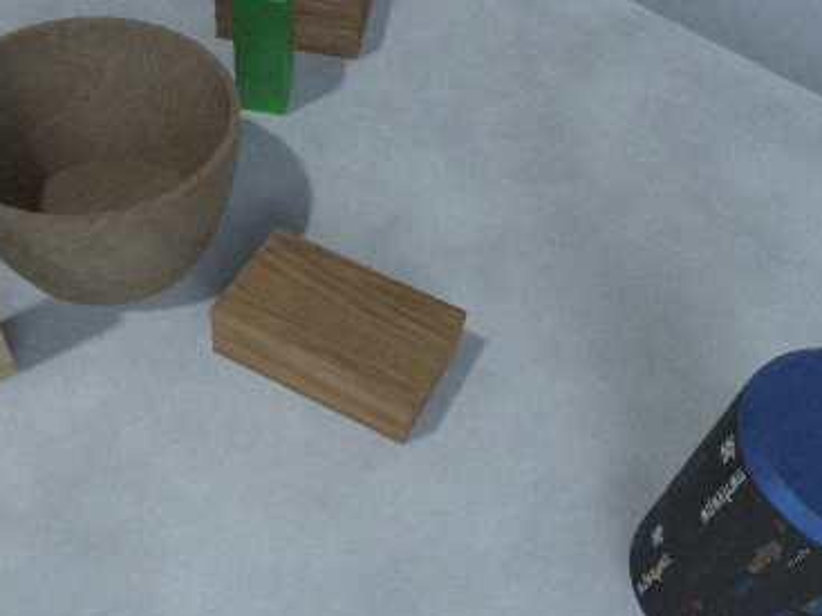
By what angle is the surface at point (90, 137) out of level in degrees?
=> 69
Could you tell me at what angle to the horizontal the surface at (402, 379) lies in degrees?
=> 0
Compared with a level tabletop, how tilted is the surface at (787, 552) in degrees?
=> 90
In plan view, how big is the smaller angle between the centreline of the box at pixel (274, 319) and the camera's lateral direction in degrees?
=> 26
